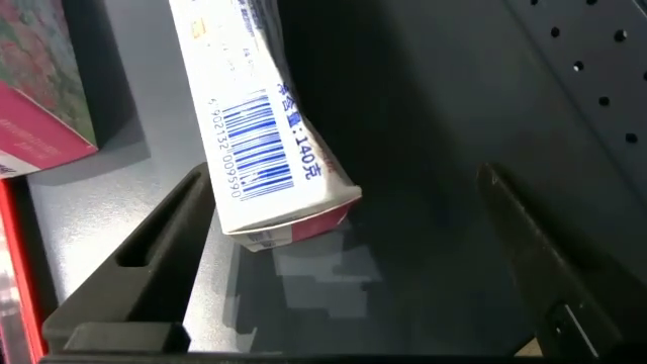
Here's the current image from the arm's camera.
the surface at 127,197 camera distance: 0.156 m
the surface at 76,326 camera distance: 0.066 m
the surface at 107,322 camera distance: 0.067 m
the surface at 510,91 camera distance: 0.193 m
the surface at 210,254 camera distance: 0.153 m
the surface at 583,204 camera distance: 0.179 m
